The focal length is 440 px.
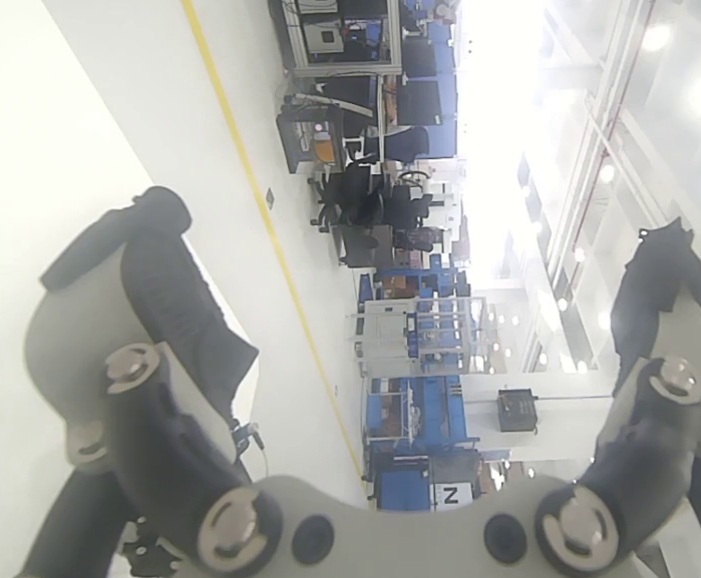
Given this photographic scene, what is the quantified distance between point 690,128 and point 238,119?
4602 mm

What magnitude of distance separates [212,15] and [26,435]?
92.27 inches

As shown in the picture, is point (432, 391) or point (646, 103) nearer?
point (646, 103)

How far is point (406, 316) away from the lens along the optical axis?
6.299m

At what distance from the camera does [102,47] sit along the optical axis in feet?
5.054

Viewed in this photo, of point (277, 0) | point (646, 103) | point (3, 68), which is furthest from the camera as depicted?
point (646, 103)

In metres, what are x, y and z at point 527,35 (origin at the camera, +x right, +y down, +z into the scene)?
(2.187, -3.138, 4.834)

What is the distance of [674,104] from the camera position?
4206mm

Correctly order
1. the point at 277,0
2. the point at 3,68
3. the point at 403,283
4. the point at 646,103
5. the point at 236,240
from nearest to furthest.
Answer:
the point at 3,68 → the point at 236,240 → the point at 277,0 → the point at 646,103 → the point at 403,283

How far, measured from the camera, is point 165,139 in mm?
1913

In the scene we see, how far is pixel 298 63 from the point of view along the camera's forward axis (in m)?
3.213

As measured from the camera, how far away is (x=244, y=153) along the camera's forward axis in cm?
264.8

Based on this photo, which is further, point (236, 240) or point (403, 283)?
point (403, 283)

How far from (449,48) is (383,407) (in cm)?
506.6

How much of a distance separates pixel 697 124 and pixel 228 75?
463.0cm

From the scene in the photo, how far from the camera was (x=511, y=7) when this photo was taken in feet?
15.299

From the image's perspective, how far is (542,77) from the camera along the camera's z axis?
508.3cm

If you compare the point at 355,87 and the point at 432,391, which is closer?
the point at 355,87

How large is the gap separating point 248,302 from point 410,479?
4.847 metres

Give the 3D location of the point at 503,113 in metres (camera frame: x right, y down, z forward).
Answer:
(2.014, -2.292, 5.284)

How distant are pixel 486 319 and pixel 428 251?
183.3 centimetres

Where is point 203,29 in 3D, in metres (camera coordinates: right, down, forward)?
(-0.698, -1.273, 2.144)

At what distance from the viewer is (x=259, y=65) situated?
2.809 meters
